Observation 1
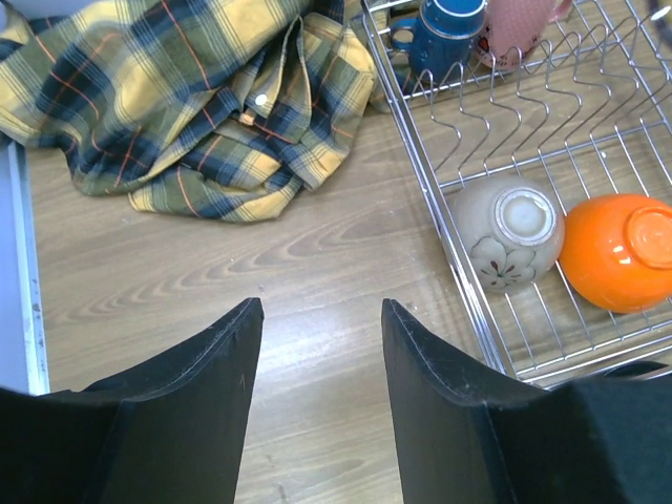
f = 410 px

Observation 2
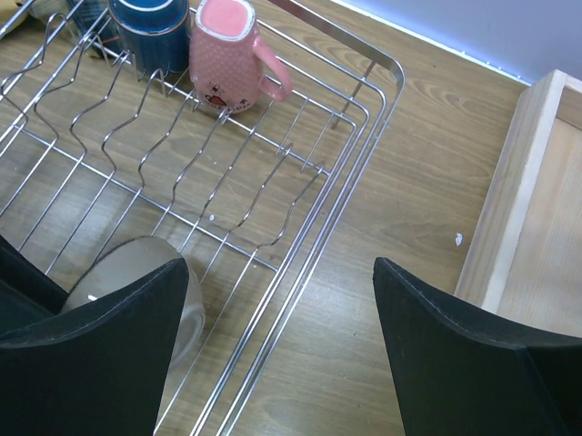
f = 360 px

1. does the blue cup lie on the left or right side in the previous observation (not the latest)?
right
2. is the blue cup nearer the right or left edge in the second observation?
left
